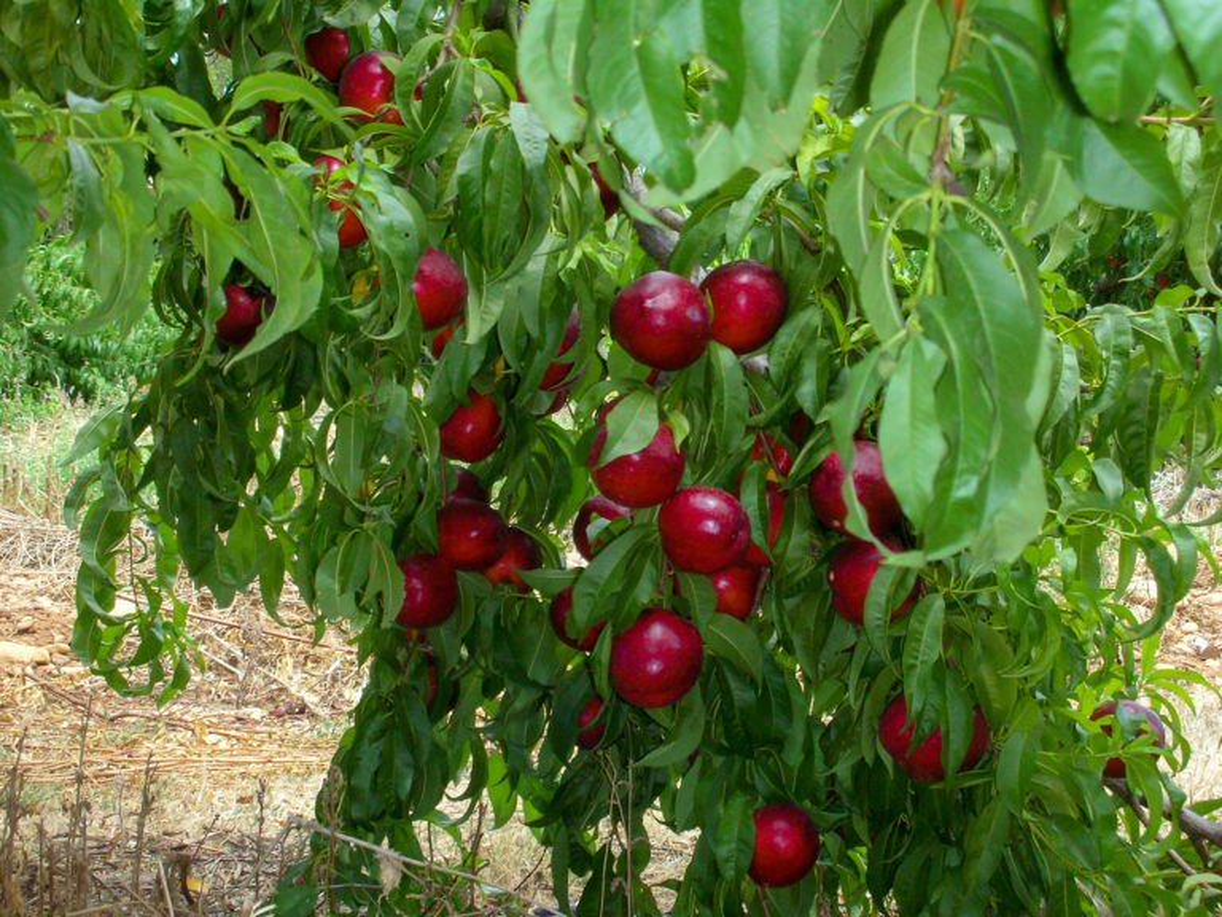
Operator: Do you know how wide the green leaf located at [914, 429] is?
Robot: 3.4 centimeters
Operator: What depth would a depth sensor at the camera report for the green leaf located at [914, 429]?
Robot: 98.4 centimeters
